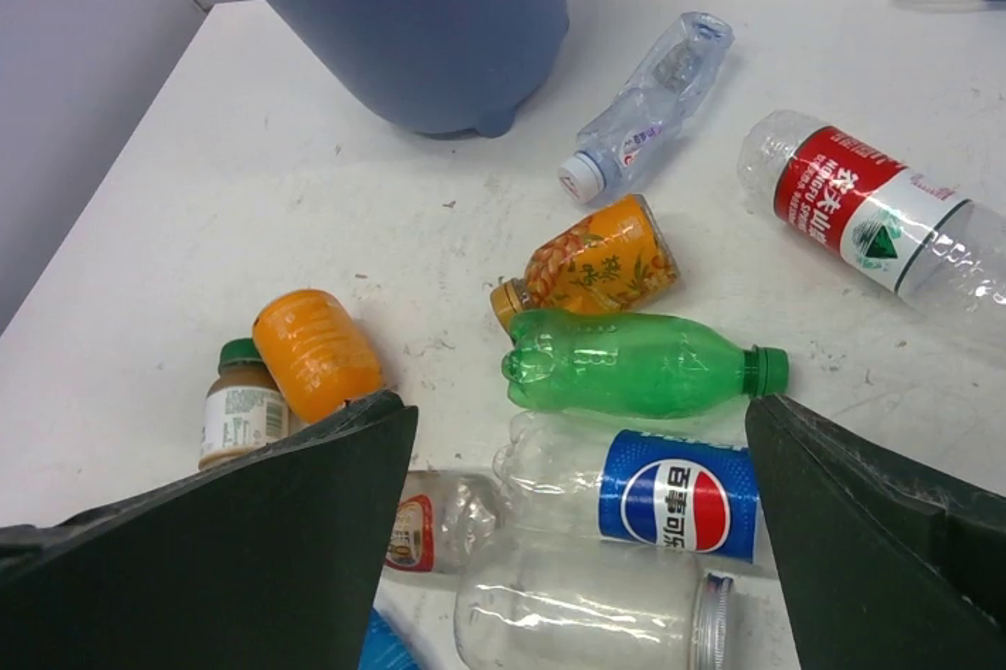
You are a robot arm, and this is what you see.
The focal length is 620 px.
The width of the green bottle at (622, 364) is 2.2 inches.
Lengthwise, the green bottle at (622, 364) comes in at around 6.2 inches.
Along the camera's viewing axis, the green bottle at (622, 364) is 13.4 inches out.
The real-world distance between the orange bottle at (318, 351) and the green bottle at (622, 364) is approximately 8.0 inches.
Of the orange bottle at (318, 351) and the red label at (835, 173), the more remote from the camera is the orange bottle.
